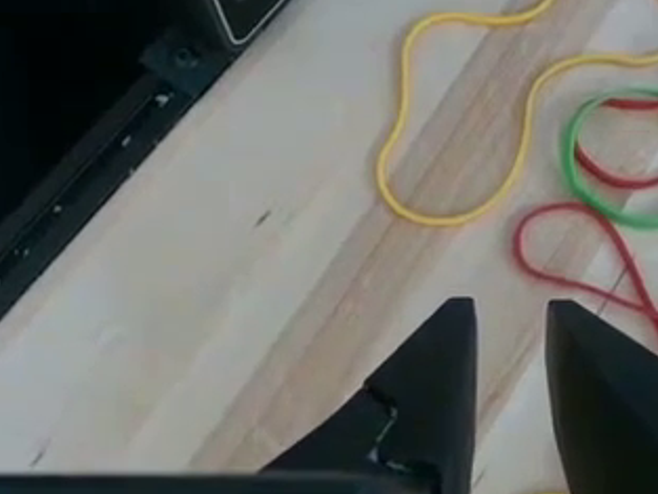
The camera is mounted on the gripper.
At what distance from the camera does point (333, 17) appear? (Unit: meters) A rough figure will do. about 0.25 meters
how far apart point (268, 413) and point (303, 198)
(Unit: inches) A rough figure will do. about 3 inches
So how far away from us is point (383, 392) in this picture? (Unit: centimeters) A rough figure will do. about 7 centimeters
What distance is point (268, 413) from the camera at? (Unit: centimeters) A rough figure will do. about 22 centimeters
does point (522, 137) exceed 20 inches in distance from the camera no
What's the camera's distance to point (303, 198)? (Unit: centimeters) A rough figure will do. about 23 centimeters
